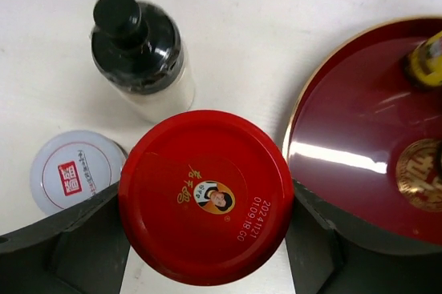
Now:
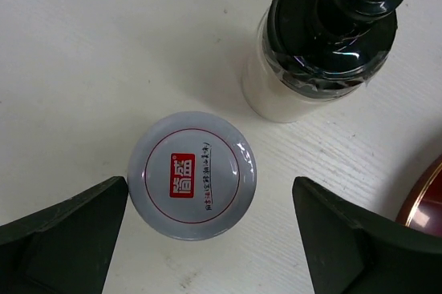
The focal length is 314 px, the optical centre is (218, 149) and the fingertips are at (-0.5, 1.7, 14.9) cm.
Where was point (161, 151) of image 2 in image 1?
[50, 166]
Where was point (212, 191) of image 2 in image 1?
[93, 181]
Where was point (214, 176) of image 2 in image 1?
[92, 171]
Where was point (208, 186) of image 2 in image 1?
[90, 179]
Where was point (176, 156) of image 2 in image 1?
[61, 166]
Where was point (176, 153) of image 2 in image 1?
[61, 164]
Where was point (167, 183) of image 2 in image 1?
[61, 187]
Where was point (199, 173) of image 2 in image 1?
[81, 173]
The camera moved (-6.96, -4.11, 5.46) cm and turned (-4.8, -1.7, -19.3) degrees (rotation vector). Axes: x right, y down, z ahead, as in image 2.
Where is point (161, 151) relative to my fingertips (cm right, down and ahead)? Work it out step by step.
Match in image 1: (50, 166)
Lens distortion: small
Corrected for the turn = (50, 166) rotated by (4.8, 1.7, 19.3) degrees = (69, 86)
Parallax in x = 69 - 161 = -92 px
Pixels from centre = 69 - 218 = -149 px
Depth = (focal length × move right - pixels from centre × move ahead) / parallax = (314 × (-6.96) - (-149) × 5.46) / (-92) = (-2185.44 - (-813.54)) / (-92) = -1371.9 / (-92) = 14.9 cm
Right of the camera = (x - centre x) × depth / focal length = (161 - 218) × 14.9 / 314 = -2.7 cm
Down from the camera = (y - centre y) × depth / focal length = (151 - 149) × 14.9 / 314 = 0.1 cm
From the fingertips = (right, down, depth) - fingertips = (-2.7, 0.1, 14.9) - (-0.5, 1.7, 14.9) = (-2.2, -1.6, 0.0) cm
If I closed now, would that point be between the fingertips? maybe
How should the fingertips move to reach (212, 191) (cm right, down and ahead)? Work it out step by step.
Match in image 1: (93, 181)
Lens distortion: small
Corrected for the turn = (93, 181) rotated by (4.8, 1.7, 19.3) degrees = (104, 114)
Parallax in x = 104 - 212 = -108 px
Pixels from centre = 104 - 218 = -114 px
Depth = (focal length × move right - pixels from centre × move ahead) / parallax = (314 × (-6.96) - (-114) × 5.46) / (-108) = (-2185.44 - (-622.44)) / (-108) = -1563 / (-108) = 14.5 cm
Right of the camera = (x - centre x) × depth / focal length = (212 - 218) × 14.5 / 314 = -0.3 cm
Down from the camera = (y - centre y) × depth / focal length = (191 - 149) × 14.5 / 314 = 1.9 cm
From the fingertips = (right, down, depth) - fingertips = (-0.3, 1.9, 14.5) - (-0.5, 1.7, 14.9) = (0.2, 0.2, -0.4) cm
If I closed now, would that point be between the fingertips? yes
